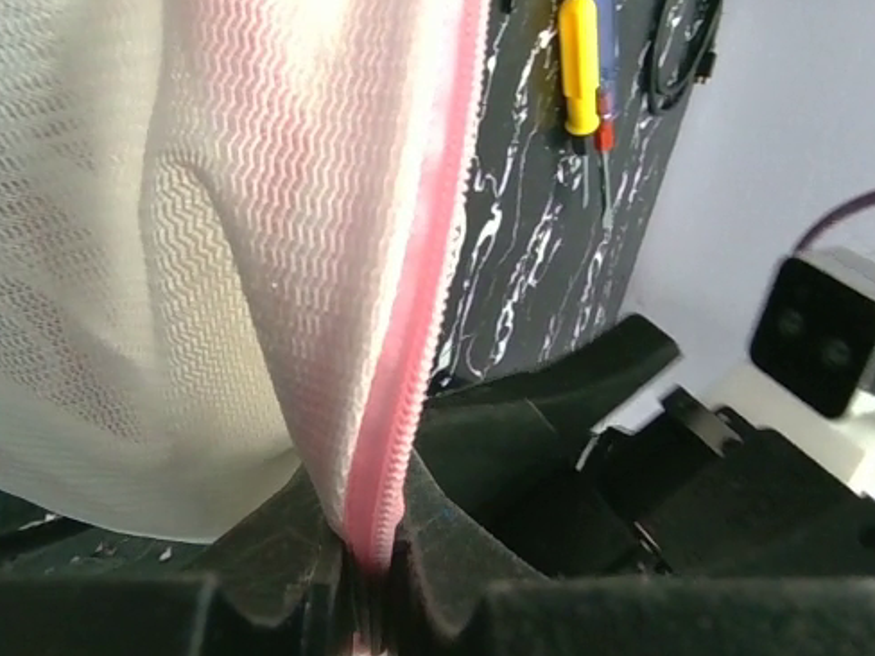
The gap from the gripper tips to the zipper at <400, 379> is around 6.2 cm.
